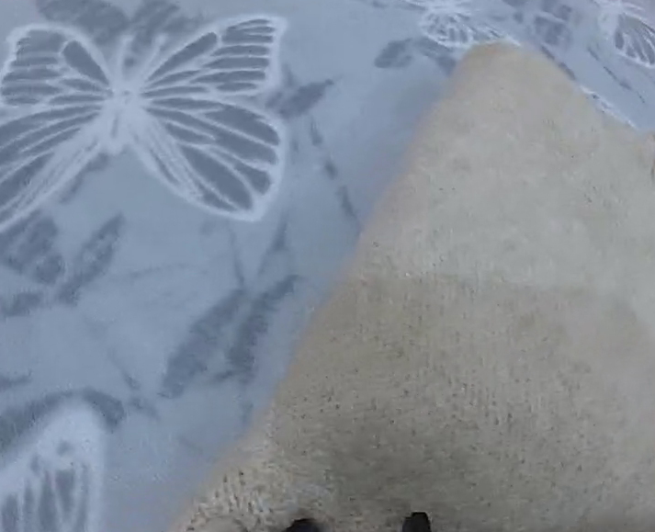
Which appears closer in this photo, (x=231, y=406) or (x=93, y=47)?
(x=231, y=406)

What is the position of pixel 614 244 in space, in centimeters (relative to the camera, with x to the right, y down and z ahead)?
(10.6, -1.2, 19.3)

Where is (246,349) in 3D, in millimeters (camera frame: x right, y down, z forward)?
(-21, 21, 142)

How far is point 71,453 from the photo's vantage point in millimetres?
118

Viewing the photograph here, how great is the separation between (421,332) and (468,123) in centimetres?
9.4

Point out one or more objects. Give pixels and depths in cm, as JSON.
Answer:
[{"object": "blue-grey butterfly blanket", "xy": [84, 160], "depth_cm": 16.5}, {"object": "cream knitted garment", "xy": [589, 344], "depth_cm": 16.5}]

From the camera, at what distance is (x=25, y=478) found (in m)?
0.11

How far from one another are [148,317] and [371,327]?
5.9cm

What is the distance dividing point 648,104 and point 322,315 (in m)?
0.23

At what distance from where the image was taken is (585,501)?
13.7 centimetres

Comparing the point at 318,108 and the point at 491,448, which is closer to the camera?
the point at 491,448

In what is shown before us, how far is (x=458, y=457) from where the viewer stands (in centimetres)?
13.7

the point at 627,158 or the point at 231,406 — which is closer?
the point at 231,406

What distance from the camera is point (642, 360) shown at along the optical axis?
167 mm

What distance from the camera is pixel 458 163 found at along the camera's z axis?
0.19 meters

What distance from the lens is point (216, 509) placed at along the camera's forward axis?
0.386 ft

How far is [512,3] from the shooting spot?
0.28 meters

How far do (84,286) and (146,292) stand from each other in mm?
18
